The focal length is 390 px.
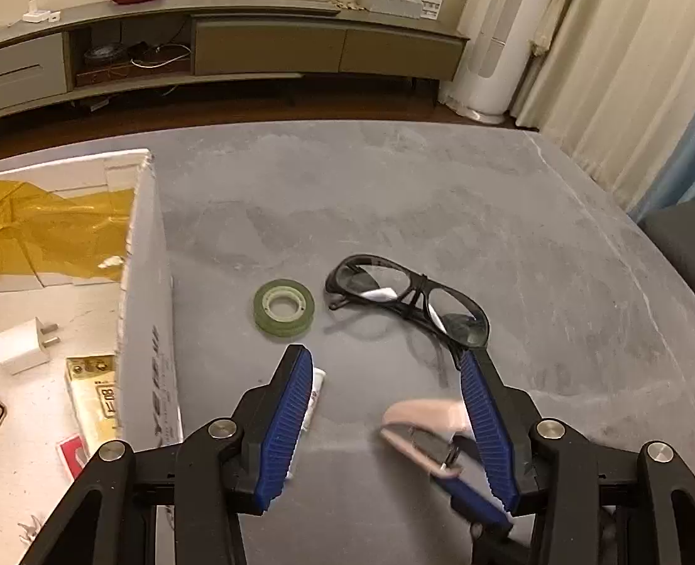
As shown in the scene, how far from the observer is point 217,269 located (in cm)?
31.7

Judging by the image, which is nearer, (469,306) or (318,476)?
(318,476)

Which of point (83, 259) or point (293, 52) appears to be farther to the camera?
point (293, 52)

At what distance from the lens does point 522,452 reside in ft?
0.233

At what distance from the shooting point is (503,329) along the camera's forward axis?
0.329 meters

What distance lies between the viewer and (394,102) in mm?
1647

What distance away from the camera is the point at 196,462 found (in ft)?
0.229

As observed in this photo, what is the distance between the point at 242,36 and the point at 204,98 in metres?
0.353

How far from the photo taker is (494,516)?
174mm

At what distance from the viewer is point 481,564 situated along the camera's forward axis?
0.163m

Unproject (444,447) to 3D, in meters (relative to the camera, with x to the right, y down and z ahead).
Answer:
(0.058, 0.103, 0.219)

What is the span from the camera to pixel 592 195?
0.552 m

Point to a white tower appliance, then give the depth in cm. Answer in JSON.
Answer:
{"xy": [503, 41], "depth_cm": 140.8}

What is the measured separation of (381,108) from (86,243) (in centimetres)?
156.0

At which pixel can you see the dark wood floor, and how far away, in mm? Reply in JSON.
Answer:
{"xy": [71, 134], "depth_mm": 1120}

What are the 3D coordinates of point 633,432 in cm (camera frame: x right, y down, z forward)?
(26.1, 14.9, 26.9)

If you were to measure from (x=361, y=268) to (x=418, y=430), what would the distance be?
0.527 feet

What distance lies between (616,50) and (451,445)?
188.4 cm

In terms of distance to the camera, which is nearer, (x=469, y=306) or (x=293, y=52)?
(x=469, y=306)
